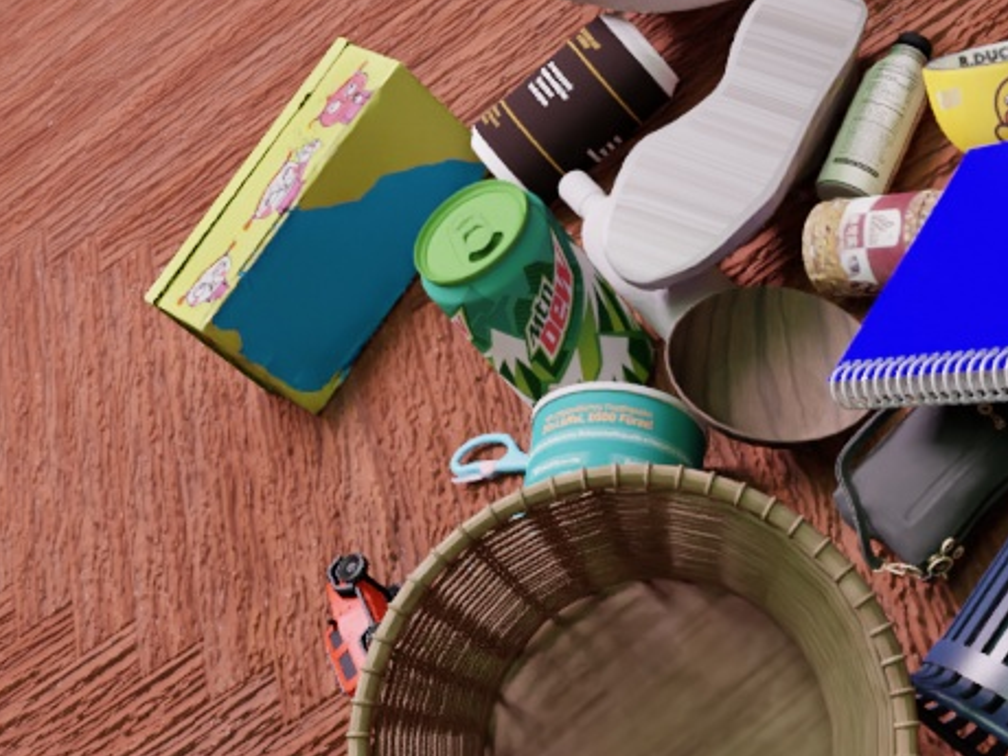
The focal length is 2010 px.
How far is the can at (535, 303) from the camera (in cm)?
116.2
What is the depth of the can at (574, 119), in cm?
130.3
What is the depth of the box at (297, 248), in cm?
133.1
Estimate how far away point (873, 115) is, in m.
1.16
